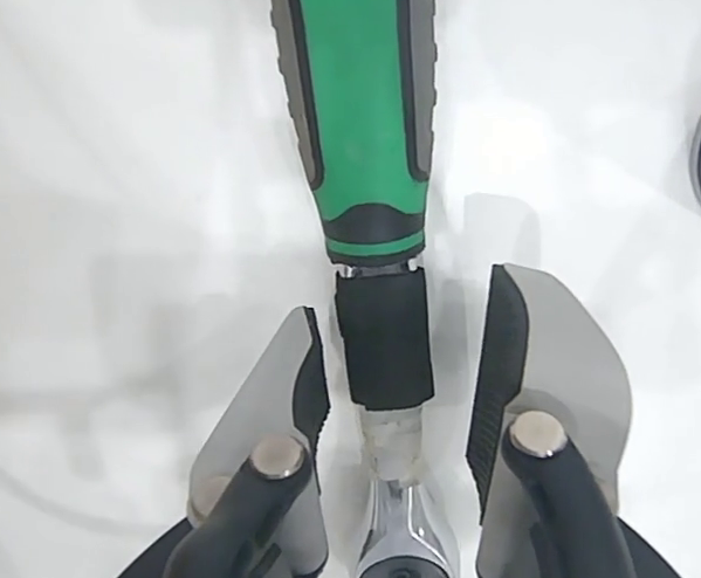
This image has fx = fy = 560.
- farther item, point x=599, y=289 vs the green-handled ratchet wrench at x=345, y=12: Point x=599, y=289.
- farther item, point x=53, y=385 vs point x=268, y=140: Point x=53, y=385.
- farther item, point x=217, y=275 vs point x=115, y=28: Point x=217, y=275.
- point x=273, y=148 camera depth: 13.3 cm.
- direct distance point x=53, y=385–the green-handled ratchet wrench at x=345, y=12: 13.2 cm.
- distance from camera to point x=190, y=71: 12.8 cm.
